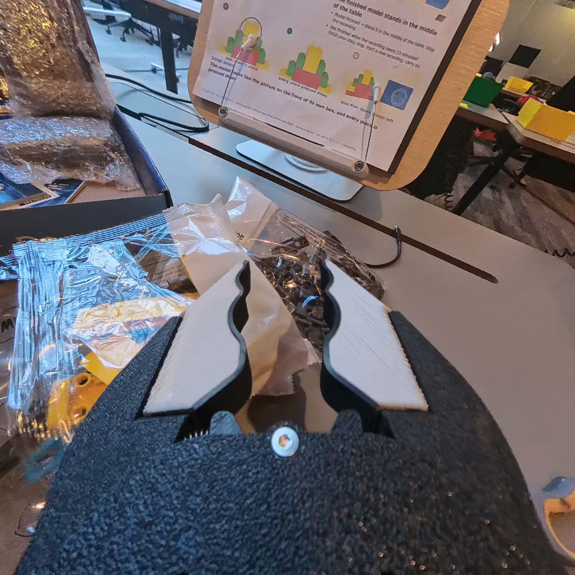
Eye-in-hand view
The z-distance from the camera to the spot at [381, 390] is 7 centimeters.
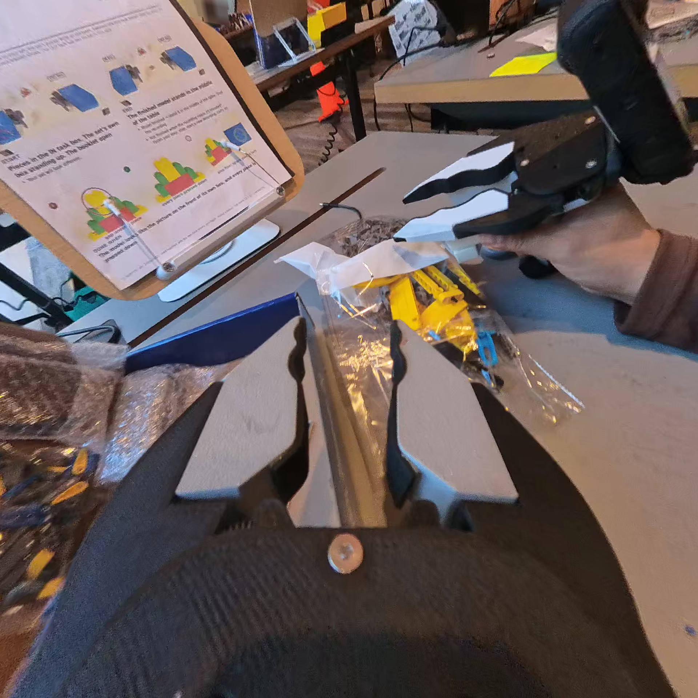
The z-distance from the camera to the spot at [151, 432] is 26 centimeters.
